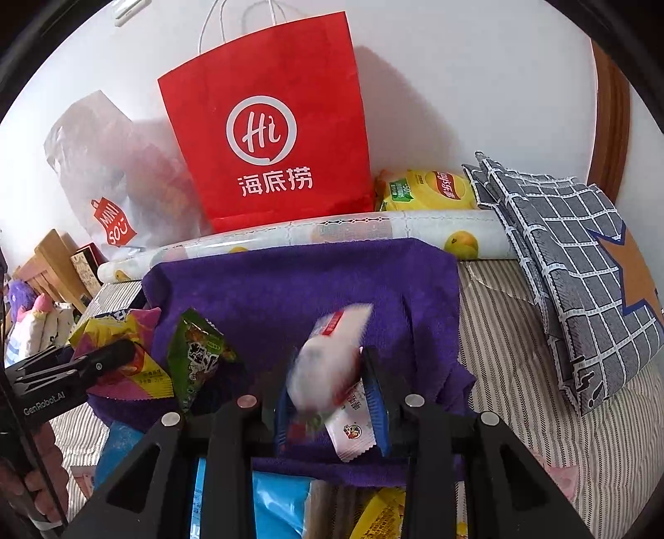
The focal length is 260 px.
Prompt: Say the depth of point (479, 234). Round it.
Response: Around 0.24 meters

Prompt: Need to know the nearer one: point (516, 212) or point (205, 200).
Response: Point (516, 212)

Prompt: What depth does the camera see point (388, 150) at? Round it.
Response: Around 0.34 meters

Prompt: How far back from the lens is point (229, 176)? Round it.
Response: Around 0.28 meters

Prompt: What is the distance between point (479, 234) and point (516, 212), measured point to point? Round it.
Response: Around 0.05 meters

Prompt: Point (296, 172) and point (520, 230): which of them is farther from the lens?
Response: Point (296, 172)

Prompt: Report the point-to-point distance between point (296, 172) and point (388, 150). Round it.
Response: Around 0.16 meters

